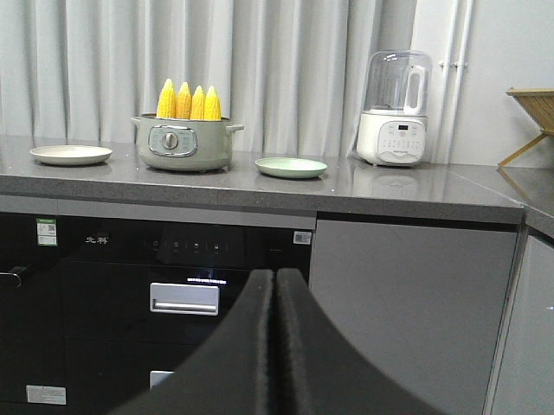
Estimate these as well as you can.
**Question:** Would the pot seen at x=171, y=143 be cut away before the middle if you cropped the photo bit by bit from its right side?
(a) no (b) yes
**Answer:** (a) no

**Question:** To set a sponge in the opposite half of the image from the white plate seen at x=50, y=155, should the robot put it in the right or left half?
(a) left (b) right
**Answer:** (b) right

